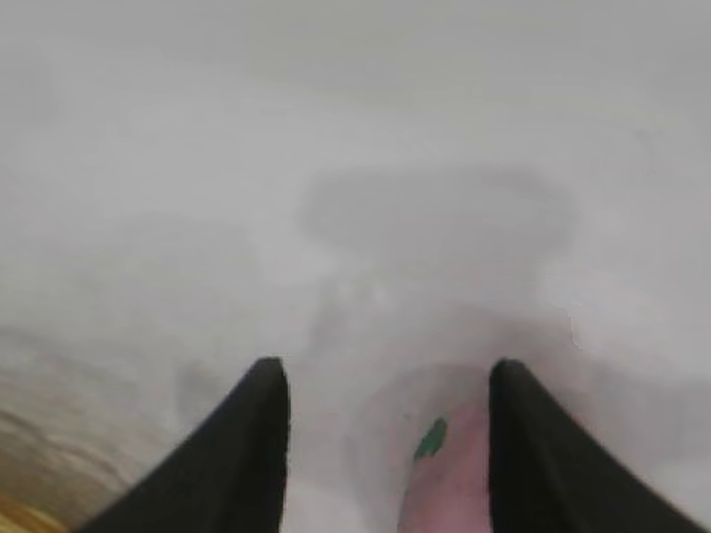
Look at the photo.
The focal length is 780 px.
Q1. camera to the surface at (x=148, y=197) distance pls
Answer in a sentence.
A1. The depth of the surface at (x=148, y=197) is 28.6 centimetres.

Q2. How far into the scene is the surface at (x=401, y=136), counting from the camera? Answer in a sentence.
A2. From the lens, the surface at (x=401, y=136) is about 27.5 centimetres away.

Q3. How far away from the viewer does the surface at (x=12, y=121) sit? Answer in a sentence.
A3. The range from the camera to the surface at (x=12, y=121) is 29.3 centimetres.

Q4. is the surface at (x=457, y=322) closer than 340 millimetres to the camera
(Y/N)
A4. Y

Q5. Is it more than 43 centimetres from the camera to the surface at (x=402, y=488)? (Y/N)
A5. N

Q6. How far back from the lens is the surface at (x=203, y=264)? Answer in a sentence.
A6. From the viewpoint of this photo, the surface at (x=203, y=264) is 28.2 centimetres away.

